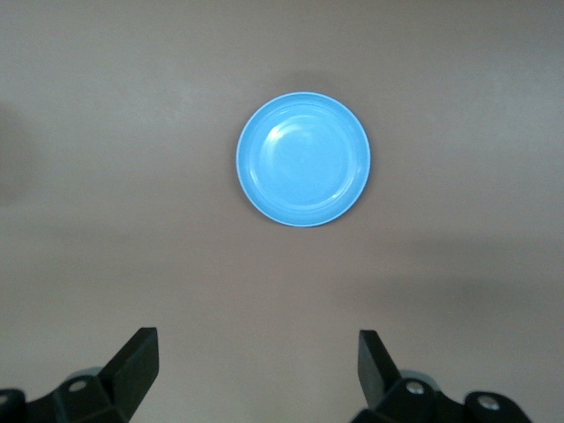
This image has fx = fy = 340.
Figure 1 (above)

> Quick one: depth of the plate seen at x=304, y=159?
51.8 centimetres.
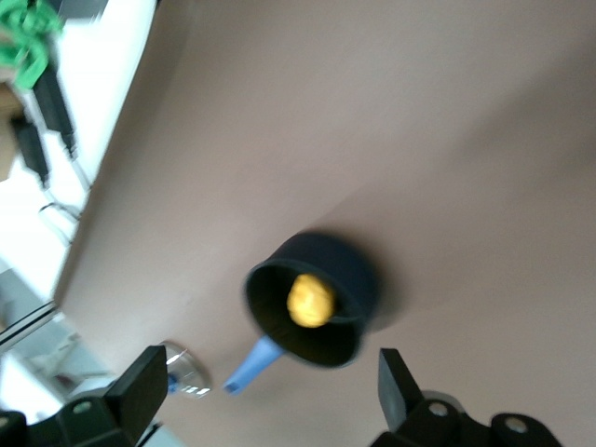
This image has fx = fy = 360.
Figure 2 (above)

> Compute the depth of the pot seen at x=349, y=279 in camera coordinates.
41.7 centimetres.
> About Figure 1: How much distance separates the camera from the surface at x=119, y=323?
59.9 centimetres.
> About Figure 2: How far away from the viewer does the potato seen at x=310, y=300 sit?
45.8 centimetres.
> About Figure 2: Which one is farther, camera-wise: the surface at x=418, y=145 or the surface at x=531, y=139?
The surface at x=418, y=145.
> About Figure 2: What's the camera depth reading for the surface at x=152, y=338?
90.5 centimetres.
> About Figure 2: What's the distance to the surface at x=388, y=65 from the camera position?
34.3 centimetres.
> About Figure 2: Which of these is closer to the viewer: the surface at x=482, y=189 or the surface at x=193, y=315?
The surface at x=482, y=189.
